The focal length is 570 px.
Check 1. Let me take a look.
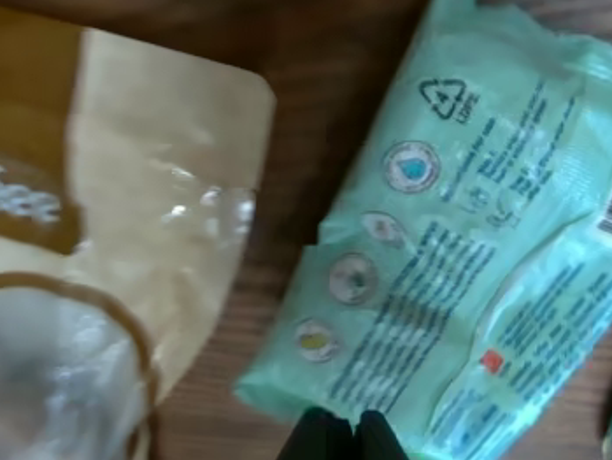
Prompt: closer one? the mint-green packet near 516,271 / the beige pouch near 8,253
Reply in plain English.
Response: When the mint-green packet near 516,271 and the beige pouch near 8,253 are compared by distance to the camera, the closer is the mint-green packet.

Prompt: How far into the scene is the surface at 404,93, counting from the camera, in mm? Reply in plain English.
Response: The surface at 404,93 lies at roughly 124 millimeters from the camera.

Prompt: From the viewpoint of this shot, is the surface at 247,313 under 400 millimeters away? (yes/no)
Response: yes

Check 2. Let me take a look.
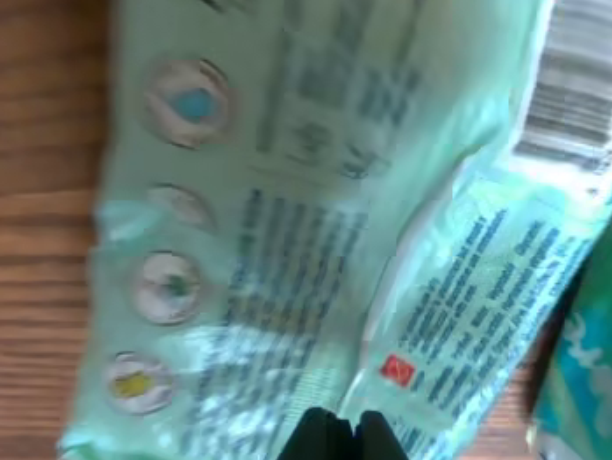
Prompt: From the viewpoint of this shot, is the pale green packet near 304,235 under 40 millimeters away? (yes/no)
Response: no

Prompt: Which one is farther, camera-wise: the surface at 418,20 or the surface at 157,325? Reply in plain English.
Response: Seen from the camera, of the surface at 418,20 and the surface at 157,325 the further one is the surface at 157,325.

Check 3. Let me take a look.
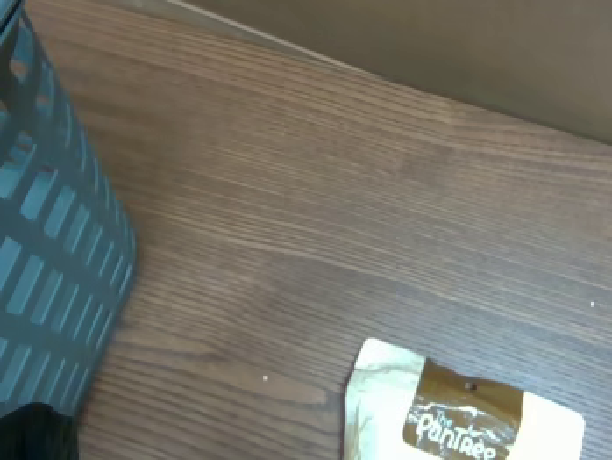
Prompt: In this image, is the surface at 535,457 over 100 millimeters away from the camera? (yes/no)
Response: yes

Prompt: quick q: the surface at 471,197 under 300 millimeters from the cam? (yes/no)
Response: no

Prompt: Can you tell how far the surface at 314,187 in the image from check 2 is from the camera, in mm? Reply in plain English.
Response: In camera coordinates, the surface at 314,187 in the image from check 2 has a depth of 86 millimeters.

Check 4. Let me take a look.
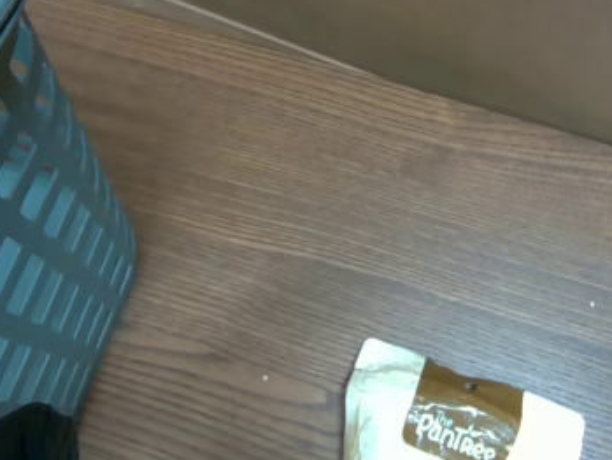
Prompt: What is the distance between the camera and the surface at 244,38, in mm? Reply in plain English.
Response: From the lens, the surface at 244,38 is about 502 millimeters away.

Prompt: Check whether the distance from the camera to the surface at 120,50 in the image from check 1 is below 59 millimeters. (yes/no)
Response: no

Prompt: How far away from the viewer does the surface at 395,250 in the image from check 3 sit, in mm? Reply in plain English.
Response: Looking through the camera, the surface at 395,250 in the image from check 3 is about 424 millimeters away.

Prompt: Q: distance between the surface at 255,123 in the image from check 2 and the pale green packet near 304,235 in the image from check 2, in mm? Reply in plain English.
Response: Straight-line distance, the surface at 255,123 in the image from check 2 to the pale green packet near 304,235 in the image from check 2: 19 millimeters.

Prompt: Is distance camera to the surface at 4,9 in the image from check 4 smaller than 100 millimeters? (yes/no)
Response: no

